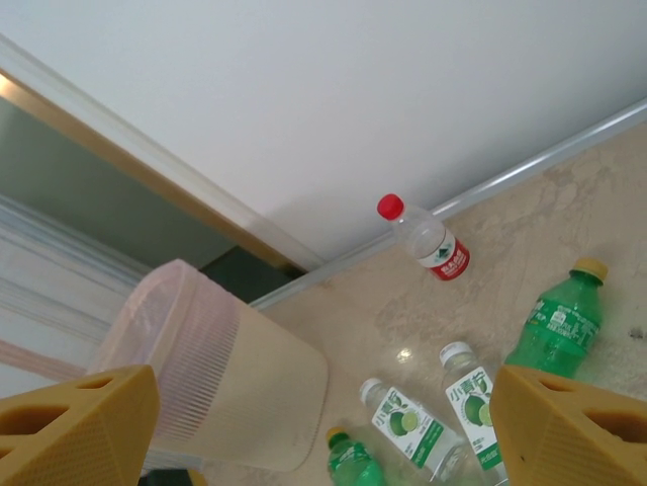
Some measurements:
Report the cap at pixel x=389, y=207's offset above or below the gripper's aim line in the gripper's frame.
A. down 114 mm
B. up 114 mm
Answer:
A
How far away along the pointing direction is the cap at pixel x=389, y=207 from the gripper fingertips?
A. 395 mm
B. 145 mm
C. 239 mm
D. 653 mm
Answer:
A
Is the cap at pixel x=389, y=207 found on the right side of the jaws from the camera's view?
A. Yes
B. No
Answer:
A
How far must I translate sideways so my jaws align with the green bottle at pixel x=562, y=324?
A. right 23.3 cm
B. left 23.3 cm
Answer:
A
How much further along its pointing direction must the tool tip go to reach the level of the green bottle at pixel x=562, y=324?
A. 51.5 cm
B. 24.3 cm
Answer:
B
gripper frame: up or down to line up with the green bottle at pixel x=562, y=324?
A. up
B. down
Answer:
B
